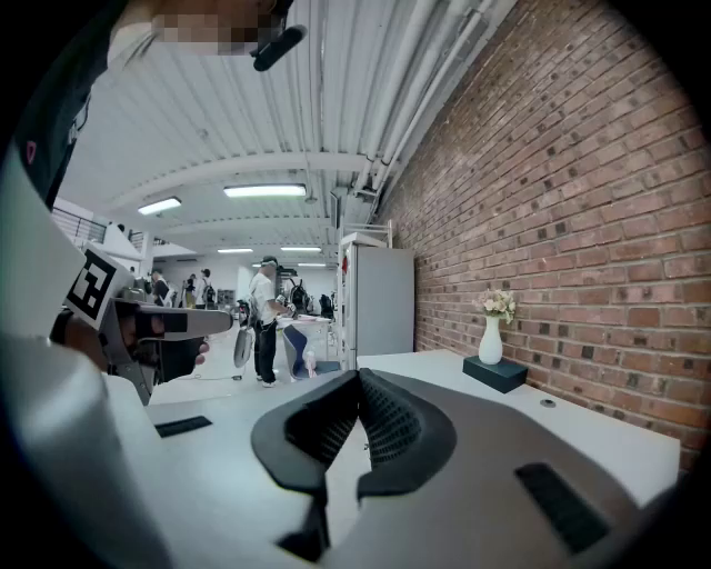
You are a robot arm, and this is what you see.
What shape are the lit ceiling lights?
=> They are long and rectangular.
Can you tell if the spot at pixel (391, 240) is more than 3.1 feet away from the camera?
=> yes
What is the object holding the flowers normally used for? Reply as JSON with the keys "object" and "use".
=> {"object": "vase", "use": "holding and displaying flowers"}
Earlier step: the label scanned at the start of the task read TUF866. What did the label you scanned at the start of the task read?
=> It read TUF866.
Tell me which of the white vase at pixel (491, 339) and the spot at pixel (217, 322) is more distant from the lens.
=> the white vase at pixel (491, 339)
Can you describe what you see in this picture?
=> Past the dark gripper jaws in the foreground is a white table beside a brick wall, with flowers in a vase on it, and people are standing farther back in a large room with a white ceiling.
